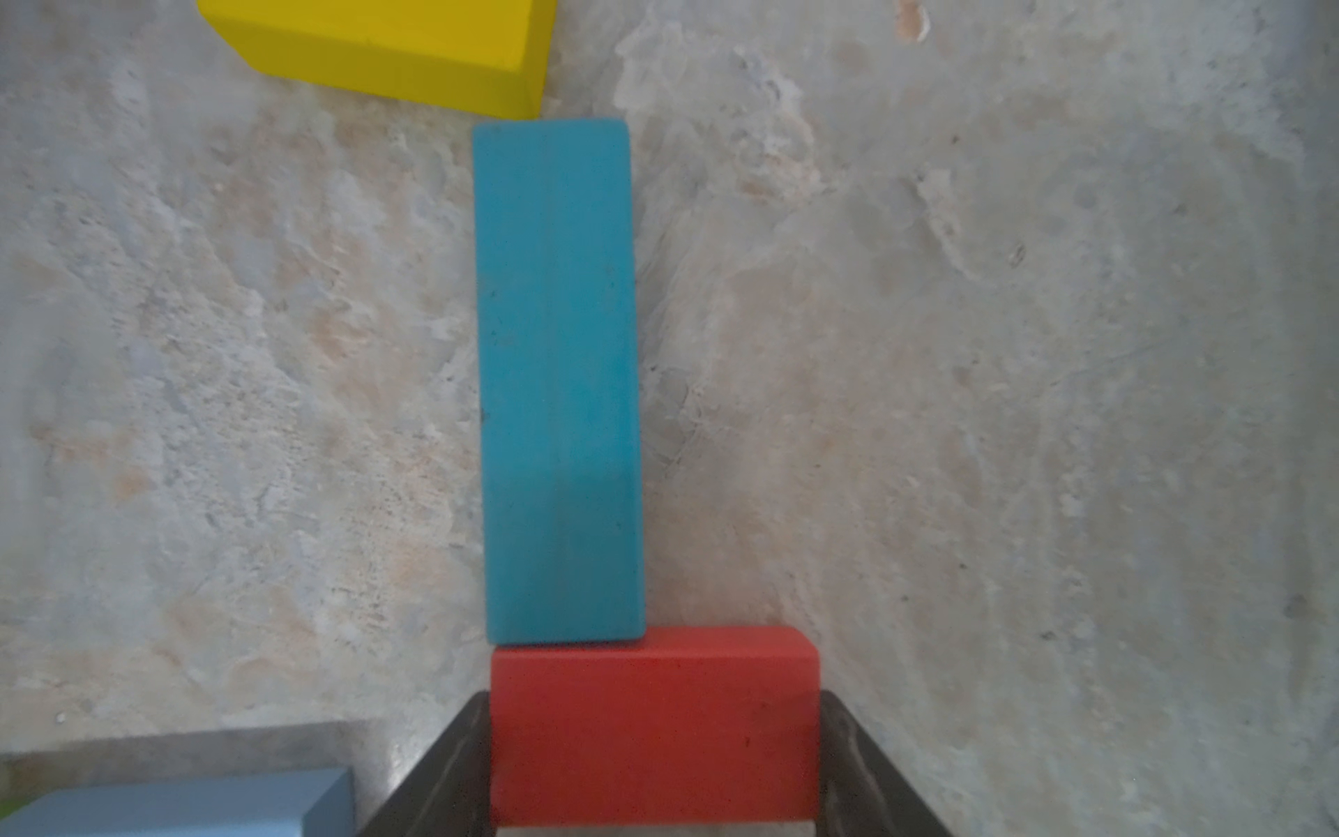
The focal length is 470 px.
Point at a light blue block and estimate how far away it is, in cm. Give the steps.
Position in the image: (565, 582)
Edges: (479, 384), (636, 379)
Size in the image = √((636 − 479)² + (384 − 379)²) = 157 px
True size ≈ 2.9 cm
Depth = focal length × true size / size in the image = 470 × 2.9 / 157 = 8.7 cm
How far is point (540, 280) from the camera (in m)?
0.087
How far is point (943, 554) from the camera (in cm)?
10.2
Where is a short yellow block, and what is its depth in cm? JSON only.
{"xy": [453, 54], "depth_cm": 8.8}
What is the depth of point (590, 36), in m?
0.103
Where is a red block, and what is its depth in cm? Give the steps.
Position in the image: (662, 730)
Edges: (492, 727), (818, 723)
Size in the image = √((818 − 492)² + (727 − 723)²) = 326 px
True size ≈ 5.9 cm
Depth = focal length × true size / size in the image = 470 × 5.9 / 326 = 8.5 cm
